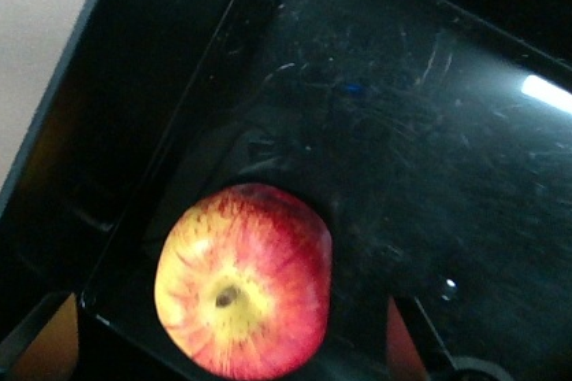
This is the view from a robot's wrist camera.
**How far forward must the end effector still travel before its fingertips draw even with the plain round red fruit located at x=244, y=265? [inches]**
0.9 in.

